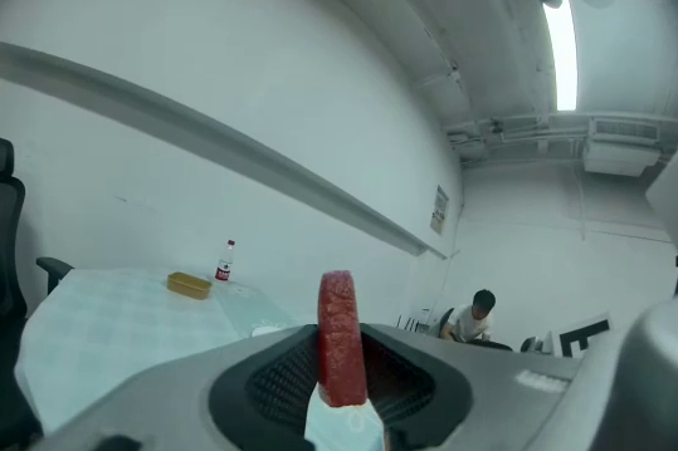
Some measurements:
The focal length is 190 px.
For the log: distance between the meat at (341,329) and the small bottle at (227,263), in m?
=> Approximately 0.89 m.
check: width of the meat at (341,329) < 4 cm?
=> Yes.
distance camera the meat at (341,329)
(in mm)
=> Approximately 95 mm.
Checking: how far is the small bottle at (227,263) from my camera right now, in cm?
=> Approximately 84 cm.
